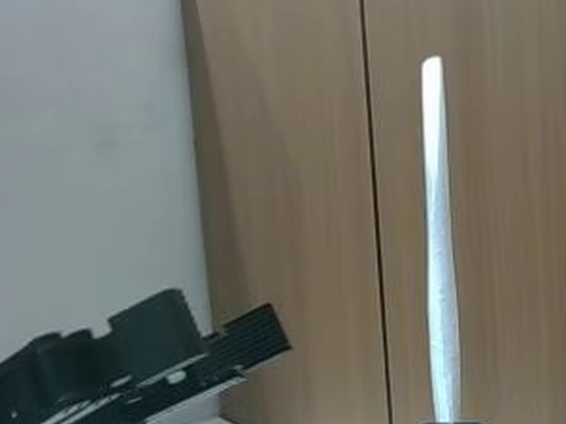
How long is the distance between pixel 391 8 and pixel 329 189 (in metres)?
0.17

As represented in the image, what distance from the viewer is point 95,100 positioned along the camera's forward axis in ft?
2.88

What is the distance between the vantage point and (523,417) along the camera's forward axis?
48.5 centimetres

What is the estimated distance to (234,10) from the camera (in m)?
0.81

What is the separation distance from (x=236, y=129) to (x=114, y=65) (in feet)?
0.54

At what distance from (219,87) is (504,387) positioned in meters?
0.50

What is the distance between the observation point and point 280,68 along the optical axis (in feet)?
2.42

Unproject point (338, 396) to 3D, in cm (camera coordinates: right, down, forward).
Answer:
(5.3, 17.8, 70.3)

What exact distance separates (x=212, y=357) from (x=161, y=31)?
0.71m

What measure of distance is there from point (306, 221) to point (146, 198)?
26.3cm

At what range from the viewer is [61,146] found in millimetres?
864

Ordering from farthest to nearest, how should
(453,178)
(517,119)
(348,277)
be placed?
(348,277)
(453,178)
(517,119)

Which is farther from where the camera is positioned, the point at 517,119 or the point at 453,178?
the point at 453,178

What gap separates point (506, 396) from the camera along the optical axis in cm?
49.9

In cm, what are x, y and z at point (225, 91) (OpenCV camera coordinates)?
(-6.0, -13.1, 84.9)

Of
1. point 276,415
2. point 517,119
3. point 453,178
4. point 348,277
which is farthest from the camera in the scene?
point 276,415

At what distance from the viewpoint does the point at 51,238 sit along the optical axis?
865 mm

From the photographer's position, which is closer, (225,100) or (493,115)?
(493,115)

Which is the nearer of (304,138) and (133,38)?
(304,138)

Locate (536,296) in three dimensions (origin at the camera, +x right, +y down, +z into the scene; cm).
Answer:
(16.6, 5.5, 46.7)

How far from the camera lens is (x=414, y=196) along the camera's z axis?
1.883 ft

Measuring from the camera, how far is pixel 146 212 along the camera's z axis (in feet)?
3.00

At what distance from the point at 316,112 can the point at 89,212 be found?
1.075 feet
